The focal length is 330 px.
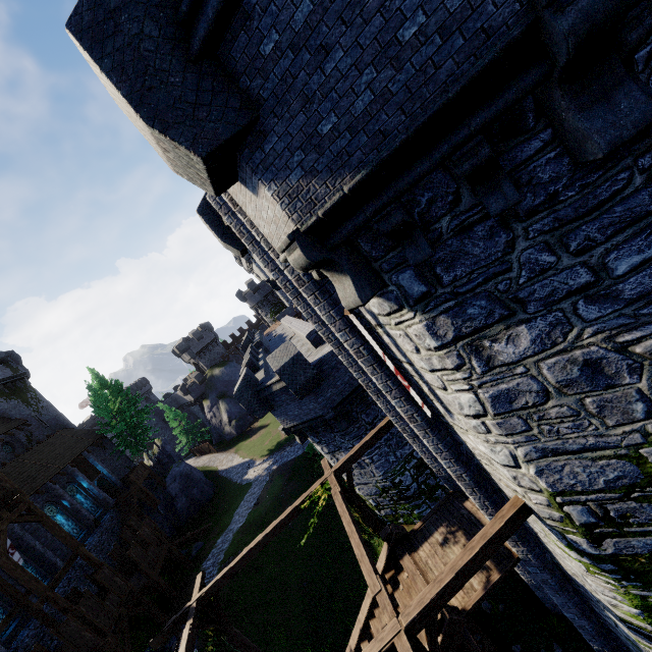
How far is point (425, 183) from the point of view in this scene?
392 cm

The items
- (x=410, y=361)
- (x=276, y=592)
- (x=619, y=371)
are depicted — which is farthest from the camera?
(x=276, y=592)

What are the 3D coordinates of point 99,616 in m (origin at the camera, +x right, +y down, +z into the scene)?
(-11.53, 14.79, 16.58)

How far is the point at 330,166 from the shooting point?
377 centimetres

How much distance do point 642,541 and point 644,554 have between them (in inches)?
13.9

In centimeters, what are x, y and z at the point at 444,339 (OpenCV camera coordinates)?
(177, 21, 487)

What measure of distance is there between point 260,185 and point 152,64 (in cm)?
160

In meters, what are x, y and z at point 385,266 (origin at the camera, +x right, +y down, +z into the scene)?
(0.85, -0.85, 4.65)

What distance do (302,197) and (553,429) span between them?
4977 millimetres

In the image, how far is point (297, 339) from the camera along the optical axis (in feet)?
84.7

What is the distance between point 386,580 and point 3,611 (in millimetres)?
24914

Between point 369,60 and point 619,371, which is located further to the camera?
point 619,371

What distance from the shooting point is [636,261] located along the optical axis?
356cm

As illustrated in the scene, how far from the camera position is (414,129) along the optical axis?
10.7ft

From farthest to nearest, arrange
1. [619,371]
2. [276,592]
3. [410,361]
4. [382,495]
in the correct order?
[276,592] → [382,495] → [410,361] → [619,371]

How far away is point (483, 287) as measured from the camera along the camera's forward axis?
14.0 feet

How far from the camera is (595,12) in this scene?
242 centimetres

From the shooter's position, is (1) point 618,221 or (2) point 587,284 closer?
(1) point 618,221

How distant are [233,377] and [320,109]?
5541 cm

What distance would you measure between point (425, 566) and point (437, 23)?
12013 mm

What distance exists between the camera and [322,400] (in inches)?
578

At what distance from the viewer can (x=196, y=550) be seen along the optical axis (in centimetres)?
2662

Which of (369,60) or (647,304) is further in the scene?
(647,304)
